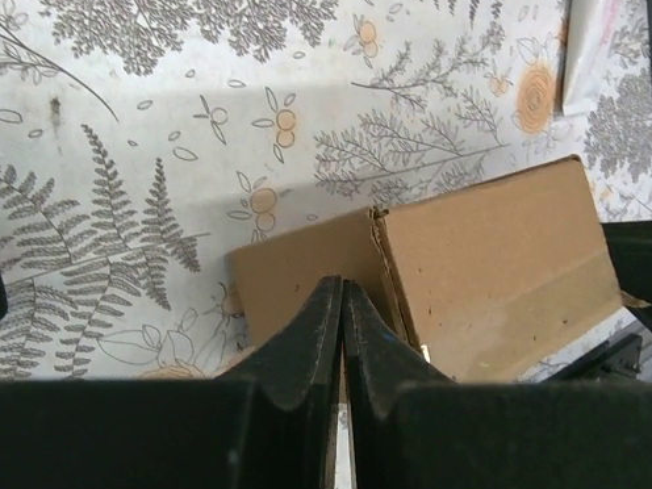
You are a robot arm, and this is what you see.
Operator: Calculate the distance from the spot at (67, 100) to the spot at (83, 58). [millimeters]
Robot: 15 mm
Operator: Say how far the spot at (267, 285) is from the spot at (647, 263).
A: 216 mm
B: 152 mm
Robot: B
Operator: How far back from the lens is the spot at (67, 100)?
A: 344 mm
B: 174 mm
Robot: B
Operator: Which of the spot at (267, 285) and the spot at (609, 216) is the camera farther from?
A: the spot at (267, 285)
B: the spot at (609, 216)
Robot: B
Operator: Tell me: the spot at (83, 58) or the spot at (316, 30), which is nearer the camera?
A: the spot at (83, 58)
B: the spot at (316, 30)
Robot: A
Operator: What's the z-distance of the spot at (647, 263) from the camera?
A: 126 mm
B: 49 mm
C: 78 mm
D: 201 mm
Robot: D
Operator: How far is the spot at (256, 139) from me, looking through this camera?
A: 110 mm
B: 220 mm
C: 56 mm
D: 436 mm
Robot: B
